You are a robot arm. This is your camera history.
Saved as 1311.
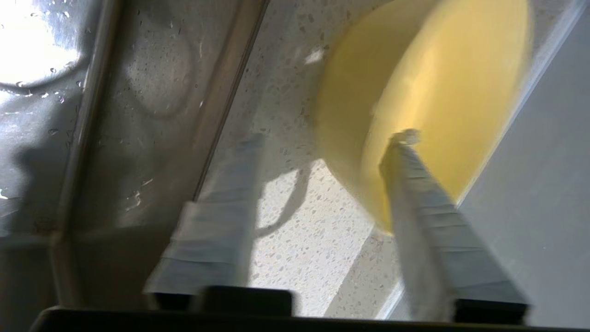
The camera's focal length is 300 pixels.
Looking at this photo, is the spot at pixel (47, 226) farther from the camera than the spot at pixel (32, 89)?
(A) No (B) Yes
(B)
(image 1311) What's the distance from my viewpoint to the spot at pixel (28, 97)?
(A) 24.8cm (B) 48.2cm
(A)
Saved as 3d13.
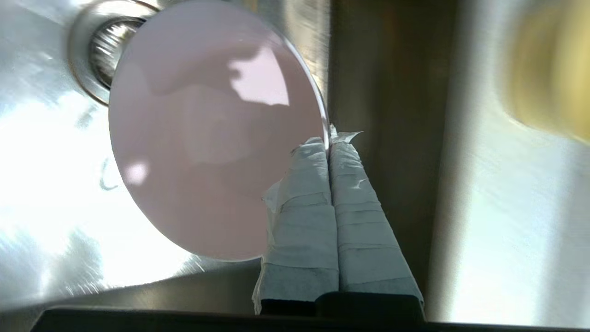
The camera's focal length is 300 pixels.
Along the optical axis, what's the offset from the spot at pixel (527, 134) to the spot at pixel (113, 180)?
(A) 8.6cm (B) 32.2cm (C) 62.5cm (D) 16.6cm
(A)
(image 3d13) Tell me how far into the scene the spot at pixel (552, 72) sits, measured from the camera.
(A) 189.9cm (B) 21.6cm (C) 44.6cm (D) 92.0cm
(B)
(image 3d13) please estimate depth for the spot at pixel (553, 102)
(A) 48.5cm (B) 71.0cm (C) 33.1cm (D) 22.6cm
(D)
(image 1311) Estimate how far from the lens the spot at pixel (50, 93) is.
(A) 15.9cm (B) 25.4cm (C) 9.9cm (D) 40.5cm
(B)
